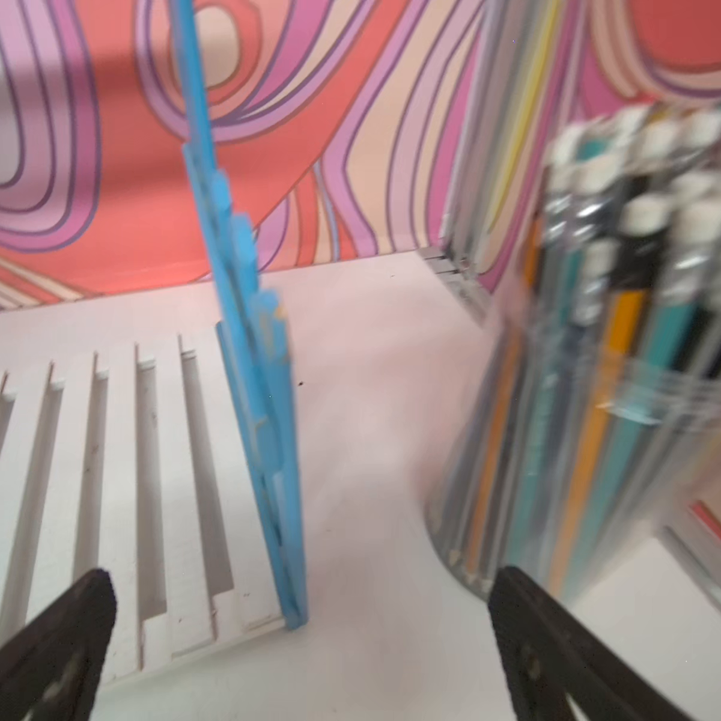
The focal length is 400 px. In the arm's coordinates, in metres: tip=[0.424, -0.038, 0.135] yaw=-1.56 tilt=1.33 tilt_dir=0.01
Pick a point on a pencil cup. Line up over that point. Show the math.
Pencil cup: pixel (588, 429)
Spot straight below the gripper: (311, 716)
Offset right in the image ≈ 0.084 m
Offset up in the image ≈ 0.040 m
Image right, in the arm's axes = (cos(yaw), sin(yaw)) = (cos(-1.56), sin(-1.56)) = (0.011, -1.000)
Image up, in the arm's axes = (-sin(yaw), cos(yaw)) = (1.000, 0.011)
Move = offset right × image right + offset up × image up = 0.084 × (0.011, -1.000) + 0.040 × (1.000, 0.011) = (0.041, -0.084) m
Goal = tip + move = (0.424, -0.038) + (0.041, -0.084) = (0.465, -0.122) m
Length of the move = √(0.041² + (-0.084)²) = 0.093 m
Lined up to begin with (within 0.02 m)? 0.093 ≥ 0.02, so no
